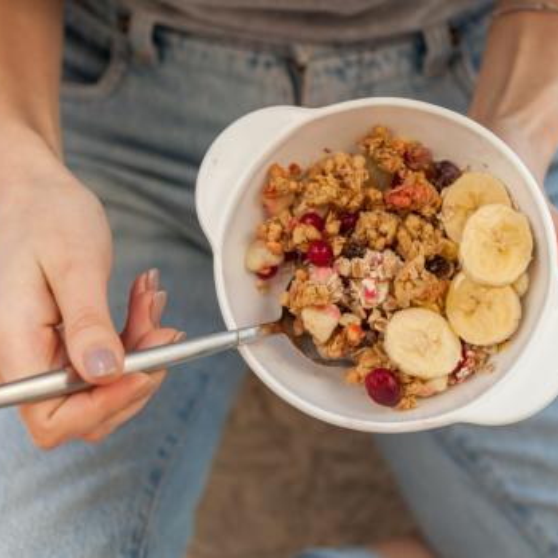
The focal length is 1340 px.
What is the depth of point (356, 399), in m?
0.56
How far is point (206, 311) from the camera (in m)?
0.72
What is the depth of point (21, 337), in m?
0.54
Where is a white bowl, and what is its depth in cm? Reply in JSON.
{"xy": [324, 385], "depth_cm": 56.5}
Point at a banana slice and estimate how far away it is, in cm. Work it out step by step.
Position in the image: (496, 246)
Opposite edges: (488, 284), (502, 206)
Span in pixels = √((502 − 488)² + (284 − 206)²) = 79 px
True span ≈ 3.3 cm
Distance from the camera = focal length × true span / span in pixels = 1340 × 3.3 / 79 = 56.0 cm
